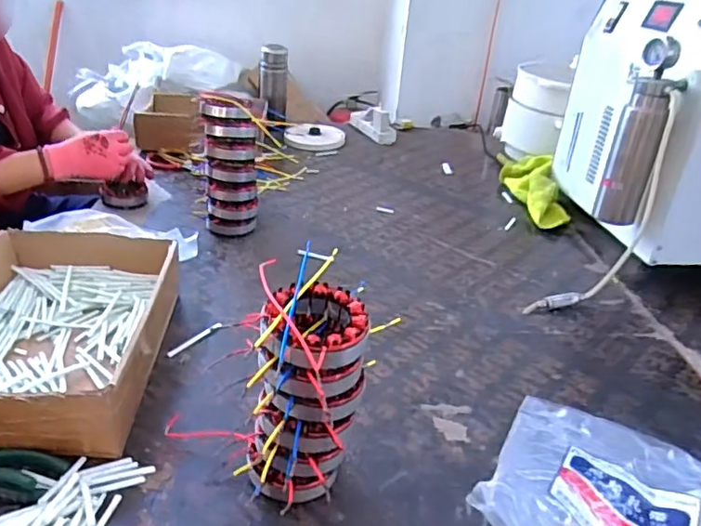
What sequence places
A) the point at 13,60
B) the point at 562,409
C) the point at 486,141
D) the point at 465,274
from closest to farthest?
the point at 562,409
the point at 465,274
the point at 13,60
the point at 486,141

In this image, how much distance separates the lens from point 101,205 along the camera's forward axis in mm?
989

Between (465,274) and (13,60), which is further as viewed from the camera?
(13,60)

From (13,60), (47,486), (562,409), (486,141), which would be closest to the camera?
(47,486)

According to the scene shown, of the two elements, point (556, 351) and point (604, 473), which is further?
point (556, 351)

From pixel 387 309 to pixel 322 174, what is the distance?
52.1cm

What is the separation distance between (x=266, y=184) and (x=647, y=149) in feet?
2.024

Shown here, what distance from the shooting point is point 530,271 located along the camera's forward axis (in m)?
0.933

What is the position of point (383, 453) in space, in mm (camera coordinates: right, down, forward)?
(34, 195, 571)

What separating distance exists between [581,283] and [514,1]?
915 mm

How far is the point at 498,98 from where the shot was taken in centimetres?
151.0

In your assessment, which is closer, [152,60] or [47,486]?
[47,486]

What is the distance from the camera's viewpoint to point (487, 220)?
1087 millimetres

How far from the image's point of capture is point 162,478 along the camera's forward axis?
51.3cm

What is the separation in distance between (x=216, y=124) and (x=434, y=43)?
0.895 metres

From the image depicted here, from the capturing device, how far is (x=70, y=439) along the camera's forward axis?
0.512 meters

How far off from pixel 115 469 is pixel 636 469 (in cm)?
50.7

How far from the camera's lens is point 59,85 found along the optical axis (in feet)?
5.984

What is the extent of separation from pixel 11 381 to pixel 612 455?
2.093 feet

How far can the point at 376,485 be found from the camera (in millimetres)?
537

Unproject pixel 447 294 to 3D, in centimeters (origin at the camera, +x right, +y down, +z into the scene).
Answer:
(14.7, 4.7, 85.7)

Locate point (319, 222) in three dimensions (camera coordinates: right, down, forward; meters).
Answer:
(-0.058, -0.076, 1.034)

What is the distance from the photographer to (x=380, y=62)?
199.8 centimetres
